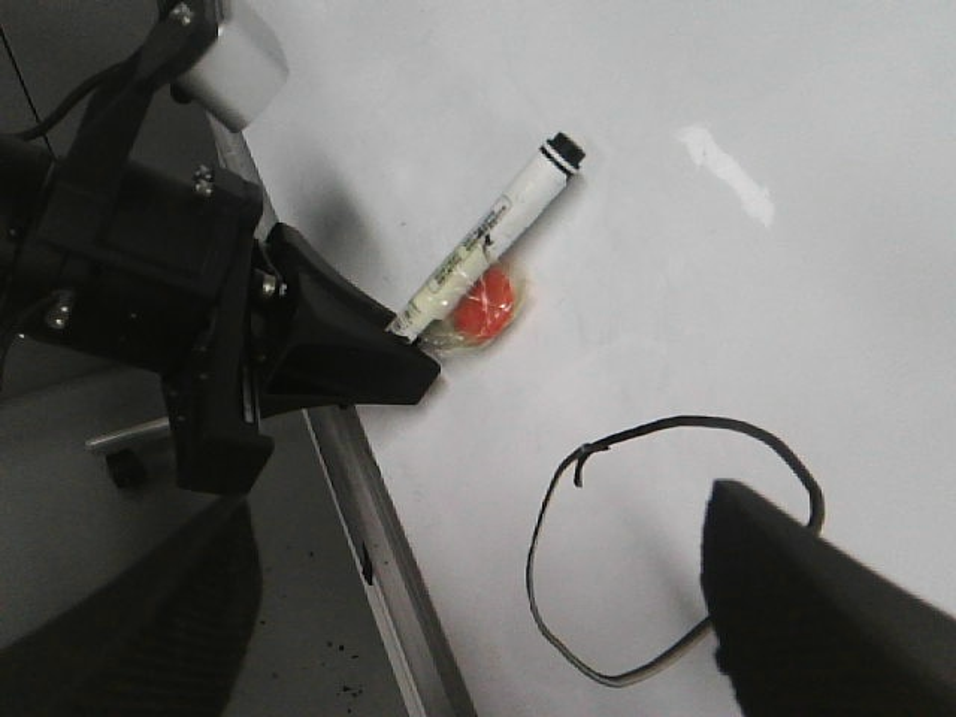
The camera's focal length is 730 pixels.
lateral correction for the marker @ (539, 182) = right
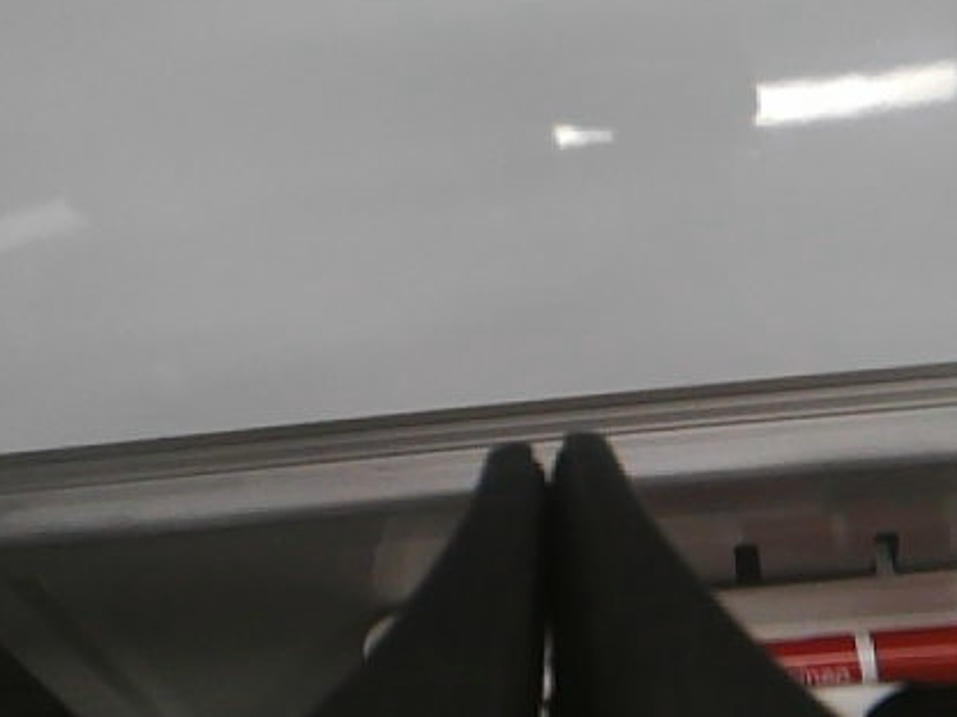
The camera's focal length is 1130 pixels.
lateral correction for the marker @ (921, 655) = right
